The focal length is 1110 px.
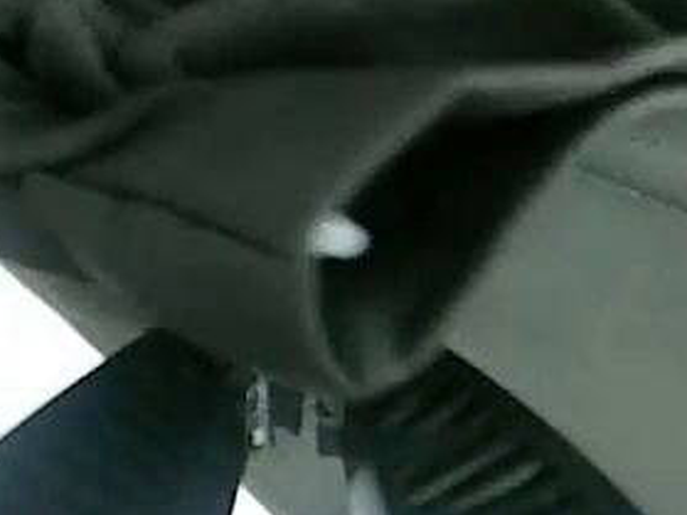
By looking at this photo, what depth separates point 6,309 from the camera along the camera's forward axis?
0.142 metres

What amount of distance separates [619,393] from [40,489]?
0.081 meters

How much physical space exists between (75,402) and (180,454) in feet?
0.042

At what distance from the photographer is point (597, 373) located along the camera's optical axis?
0.147 metres

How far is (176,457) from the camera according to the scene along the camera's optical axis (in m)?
0.101

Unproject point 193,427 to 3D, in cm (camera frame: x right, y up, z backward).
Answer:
(-1.4, -1.6, -10.6)

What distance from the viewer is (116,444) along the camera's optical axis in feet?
0.334

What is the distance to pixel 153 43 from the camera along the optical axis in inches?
5.02

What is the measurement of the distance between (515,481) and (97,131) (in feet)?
0.203

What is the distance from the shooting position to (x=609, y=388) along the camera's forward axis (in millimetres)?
148

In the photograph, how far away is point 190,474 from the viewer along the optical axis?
3.91 inches

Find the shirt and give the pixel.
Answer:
[533, 126]

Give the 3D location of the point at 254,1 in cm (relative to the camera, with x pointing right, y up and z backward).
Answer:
(-1.0, 3.0, -12.7)

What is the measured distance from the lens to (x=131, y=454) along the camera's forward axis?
10.1 centimetres

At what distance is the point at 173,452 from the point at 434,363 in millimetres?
28
